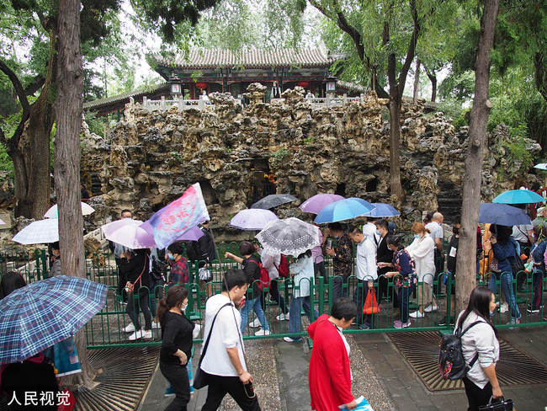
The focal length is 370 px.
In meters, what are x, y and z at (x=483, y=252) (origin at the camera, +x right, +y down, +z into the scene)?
(4.14, 0.92, 7.29)

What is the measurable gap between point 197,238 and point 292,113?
10378mm

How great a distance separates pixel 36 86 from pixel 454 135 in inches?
697

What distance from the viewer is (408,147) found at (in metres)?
16.3

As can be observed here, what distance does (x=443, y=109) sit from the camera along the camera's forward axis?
2248 cm

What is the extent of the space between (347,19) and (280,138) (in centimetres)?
510

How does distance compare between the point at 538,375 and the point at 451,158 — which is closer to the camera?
the point at 538,375

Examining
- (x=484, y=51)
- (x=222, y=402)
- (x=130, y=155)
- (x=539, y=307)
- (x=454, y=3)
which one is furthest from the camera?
(x=130, y=155)

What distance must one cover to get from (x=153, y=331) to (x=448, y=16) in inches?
378

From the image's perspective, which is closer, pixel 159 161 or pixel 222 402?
pixel 222 402

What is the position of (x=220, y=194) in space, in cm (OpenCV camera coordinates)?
(-204, -41, 1435)

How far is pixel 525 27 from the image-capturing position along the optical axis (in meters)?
6.89

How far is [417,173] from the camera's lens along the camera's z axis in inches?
546

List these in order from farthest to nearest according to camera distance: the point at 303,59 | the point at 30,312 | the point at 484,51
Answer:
the point at 303,59, the point at 484,51, the point at 30,312

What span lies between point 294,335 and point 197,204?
2864 millimetres

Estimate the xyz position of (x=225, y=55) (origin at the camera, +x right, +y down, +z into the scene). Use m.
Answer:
(-3.39, -10.70, 26.33)

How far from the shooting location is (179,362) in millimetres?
3568

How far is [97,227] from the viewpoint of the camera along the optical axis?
41.8 ft

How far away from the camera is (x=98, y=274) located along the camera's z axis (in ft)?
27.9

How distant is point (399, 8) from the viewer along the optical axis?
9.55 meters

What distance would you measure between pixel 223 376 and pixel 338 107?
14.5 m

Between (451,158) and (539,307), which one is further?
(451,158)

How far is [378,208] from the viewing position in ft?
26.6
